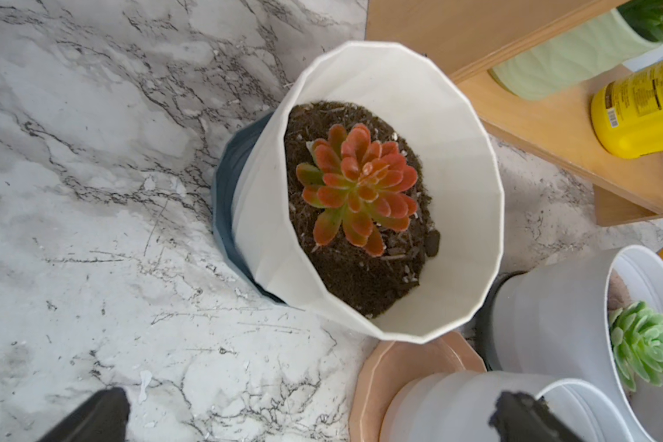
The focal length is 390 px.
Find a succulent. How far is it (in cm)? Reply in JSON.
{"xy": [358, 180], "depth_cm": 19.8}
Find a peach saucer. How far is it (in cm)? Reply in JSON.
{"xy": [400, 362], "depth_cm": 30.6}
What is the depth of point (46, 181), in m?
0.228
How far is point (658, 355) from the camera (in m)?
0.281
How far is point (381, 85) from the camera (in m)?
0.234
